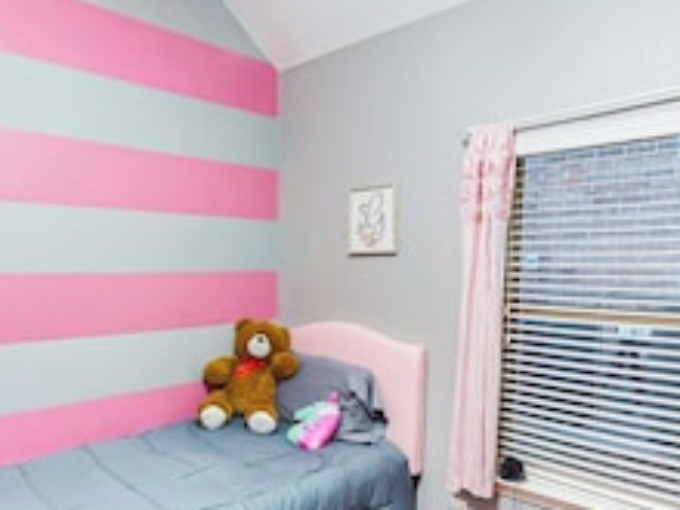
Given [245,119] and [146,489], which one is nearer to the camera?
[146,489]

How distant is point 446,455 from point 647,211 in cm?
125

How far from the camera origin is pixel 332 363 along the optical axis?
2889 mm

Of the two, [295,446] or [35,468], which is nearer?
[35,468]

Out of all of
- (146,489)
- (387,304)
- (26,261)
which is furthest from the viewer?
(387,304)

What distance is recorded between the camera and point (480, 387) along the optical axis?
2469mm

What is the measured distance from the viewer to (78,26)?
2.51 m

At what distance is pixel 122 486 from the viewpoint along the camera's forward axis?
1965mm

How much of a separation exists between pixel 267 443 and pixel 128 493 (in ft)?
2.46

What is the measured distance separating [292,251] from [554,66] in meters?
1.52

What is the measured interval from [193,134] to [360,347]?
1326 mm

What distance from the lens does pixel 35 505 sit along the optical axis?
5.84 ft

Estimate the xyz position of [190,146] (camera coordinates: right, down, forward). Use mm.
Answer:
(-771, -505, 2921)

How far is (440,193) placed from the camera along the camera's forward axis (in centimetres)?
271

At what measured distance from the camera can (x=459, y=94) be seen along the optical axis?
2.67 metres

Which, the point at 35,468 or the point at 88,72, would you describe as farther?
the point at 88,72

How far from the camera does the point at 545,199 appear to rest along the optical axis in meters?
2.47

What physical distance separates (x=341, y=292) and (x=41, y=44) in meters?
1.72

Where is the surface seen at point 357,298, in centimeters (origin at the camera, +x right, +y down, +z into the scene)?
(5, 24, 297)

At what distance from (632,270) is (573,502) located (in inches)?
34.9

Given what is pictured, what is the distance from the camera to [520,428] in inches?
98.0

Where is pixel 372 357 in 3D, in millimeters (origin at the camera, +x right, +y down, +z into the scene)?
(119, 509, 2834)

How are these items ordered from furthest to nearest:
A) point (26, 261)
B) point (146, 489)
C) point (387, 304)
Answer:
point (387, 304), point (26, 261), point (146, 489)
